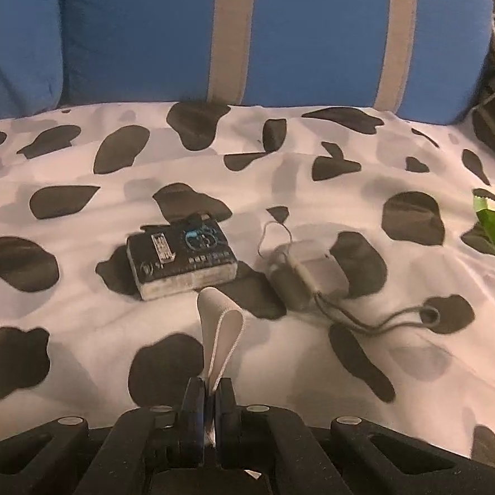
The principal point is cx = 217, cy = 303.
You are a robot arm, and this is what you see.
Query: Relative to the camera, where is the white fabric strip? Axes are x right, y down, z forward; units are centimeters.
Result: (0.4, 1.2, 13.1)
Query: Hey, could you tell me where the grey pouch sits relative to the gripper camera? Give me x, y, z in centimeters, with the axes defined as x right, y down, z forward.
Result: (7.1, -1.7, 29.8)
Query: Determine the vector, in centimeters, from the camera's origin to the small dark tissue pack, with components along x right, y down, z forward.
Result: (-2.0, -2.2, 29.1)
